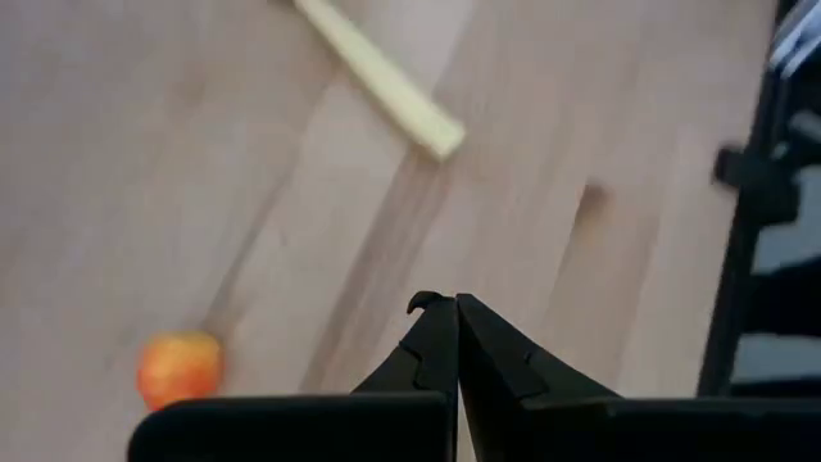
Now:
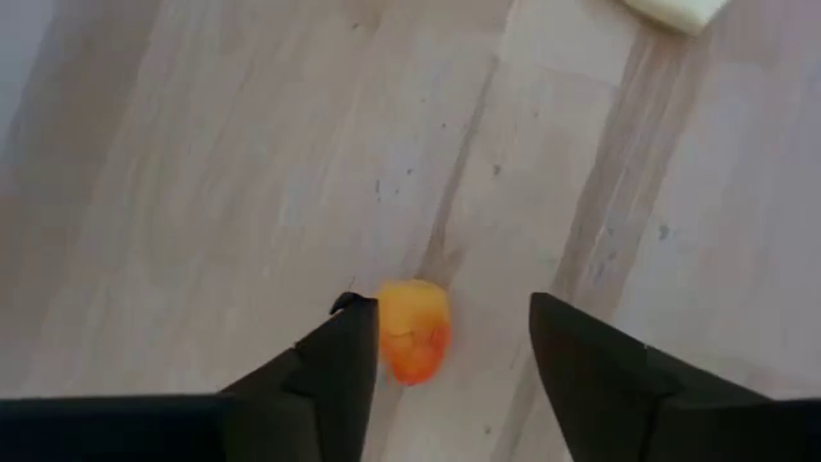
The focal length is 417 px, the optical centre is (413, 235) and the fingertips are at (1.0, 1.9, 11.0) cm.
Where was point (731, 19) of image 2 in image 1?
[468, 157]
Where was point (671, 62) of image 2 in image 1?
[425, 180]
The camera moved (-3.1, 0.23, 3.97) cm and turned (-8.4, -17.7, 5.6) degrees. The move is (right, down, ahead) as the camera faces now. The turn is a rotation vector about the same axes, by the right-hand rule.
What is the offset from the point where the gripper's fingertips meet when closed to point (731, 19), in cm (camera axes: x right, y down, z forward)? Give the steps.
In image 1: (468, 157)
Lens distortion: small
Without the rotation = (468, 157) rotated by (8.4, 17.7, -5.6) degrees = (602, 68)
Shift in x = 602 − 731 = -129 px
Pixels from centre = 602 − 413 = 189 px
Depth = (focal length × move right − pixels from centre × move ahead) ÷ shift = (417 × (-3.1) − 189 × 3.97) ÷ (-129) = (-1292.7 − 750.33) ÷ (-129) = -2043.03 ÷ (-129) = 15.8 cm
Right of the camera ≈ 12.2 cm
Down from the camera ≈ -8.3 cm
Offset = (right, down, depth) − fingertips = (12.2, -8.3, 15.8) − (1.0, 1.9, 11.0) = (11.2, -10.2, 4.8) cm
Between the fingers? no
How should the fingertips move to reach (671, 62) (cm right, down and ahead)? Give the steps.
In image 1: (425, 180)
Lens distortion: small
Without the rotation = (425, 180) rotated by (8.4, 17.7, -5.6) degrees = (553, 103)
Shift in x = 553 − 671 = -118 px
Pixels from centre = 553 − 413 = 140 px
Depth = (focal length × move right − pixels from centre × move ahead) ÷ shift = (417 × (-3.1) − 140 × 3.97) ÷ (-118) = (-1292.7 − 555.8) ÷ (-118) = -1848.5 ÷ (-118) = 15.7 cm
Right of the camera = (x − centre x) × depth ÷ focal length = (671 − 413) × 15.7 ÷ 417 = 9.7 cm
Down from the camera = (y − centre y) × depth ÷ focal length = (62 − 235) × 15.7 ÷ 417 = -6.5 cm
Offset = (right, down, depth) − fingertips = (9.7, -6.5, 15.7) − (1.0, 1.9, 11.0) = (8.7, -8.4, 4.7) cm
Between the fingers? no
